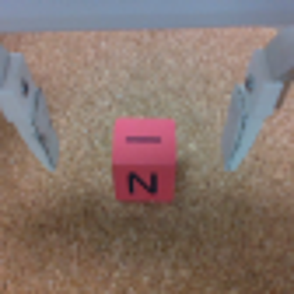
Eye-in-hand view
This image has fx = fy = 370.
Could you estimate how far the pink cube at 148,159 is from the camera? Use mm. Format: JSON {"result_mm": 181}
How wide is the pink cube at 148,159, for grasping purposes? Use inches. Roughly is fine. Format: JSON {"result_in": 1}
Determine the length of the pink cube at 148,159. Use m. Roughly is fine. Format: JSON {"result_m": 0.04}
